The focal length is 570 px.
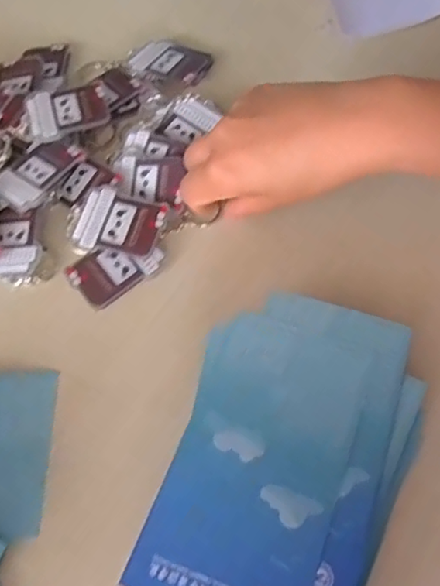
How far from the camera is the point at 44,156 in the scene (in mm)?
382

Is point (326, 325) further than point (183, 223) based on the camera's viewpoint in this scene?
No

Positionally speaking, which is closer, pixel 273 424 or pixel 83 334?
pixel 273 424

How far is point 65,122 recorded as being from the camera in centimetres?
39.1

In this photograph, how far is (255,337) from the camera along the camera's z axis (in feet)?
0.996

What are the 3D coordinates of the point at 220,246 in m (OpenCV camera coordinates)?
(0.002, -0.031, 0.358)

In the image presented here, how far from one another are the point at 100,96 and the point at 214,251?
143 mm

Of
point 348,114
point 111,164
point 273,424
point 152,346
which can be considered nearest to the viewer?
point 348,114

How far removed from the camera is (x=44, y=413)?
1.090 feet

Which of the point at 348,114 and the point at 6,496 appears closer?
the point at 348,114

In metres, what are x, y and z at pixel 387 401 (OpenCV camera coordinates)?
(0.085, 0.052, 0.284)

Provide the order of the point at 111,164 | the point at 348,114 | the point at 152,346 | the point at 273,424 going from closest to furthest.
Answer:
the point at 348,114 → the point at 273,424 → the point at 152,346 → the point at 111,164

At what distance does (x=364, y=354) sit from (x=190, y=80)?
236 mm

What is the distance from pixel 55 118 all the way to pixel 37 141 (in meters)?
0.019

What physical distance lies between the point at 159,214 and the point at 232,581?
198 mm

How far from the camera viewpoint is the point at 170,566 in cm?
27.5

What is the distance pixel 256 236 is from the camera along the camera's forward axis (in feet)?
1.177

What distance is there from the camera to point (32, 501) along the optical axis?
315mm

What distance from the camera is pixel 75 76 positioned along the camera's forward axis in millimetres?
429

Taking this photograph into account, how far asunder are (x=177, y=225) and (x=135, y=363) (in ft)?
0.290

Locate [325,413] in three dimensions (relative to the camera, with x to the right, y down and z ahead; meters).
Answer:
(0.053, 0.057, 0.285)

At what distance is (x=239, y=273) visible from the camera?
354 millimetres

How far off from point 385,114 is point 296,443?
0.164m
